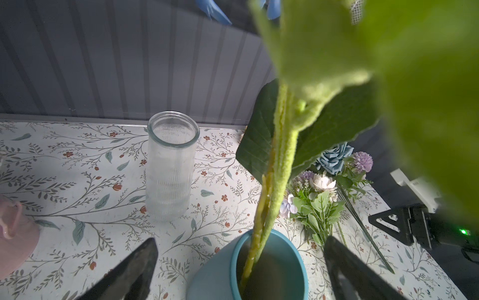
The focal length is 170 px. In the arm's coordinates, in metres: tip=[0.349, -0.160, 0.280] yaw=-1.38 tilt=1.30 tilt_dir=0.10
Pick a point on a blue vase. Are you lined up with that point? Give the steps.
Blue vase: pixel (292, 288)
Spot straight below the gripper: below the picture
Offset right in the picture ≈ 0.076 m
Offset up in the picture ≈ -0.001 m
Picture right, in the arm's axes = (cos(yaw), sin(yaw)) = (cos(-1.38), sin(-1.38)) = (0.190, -0.982)
Picture up, in the arm's axes = (-sin(yaw), cos(yaw)) = (0.982, 0.190)
Move = offset right · picture right + offset up · picture up = 0.076 · (0.190, -0.982) + (-0.001) · (0.982, 0.190) = (0.013, -0.075) m
Target = tip + move = (0.349, -0.160) + (0.013, -0.075) = (0.362, -0.235) m
Distance to move = √(0.013² + (-0.075)²) = 0.076 m
Lined up (within 0.02 m)? 0.076 ≥ 0.02, so no
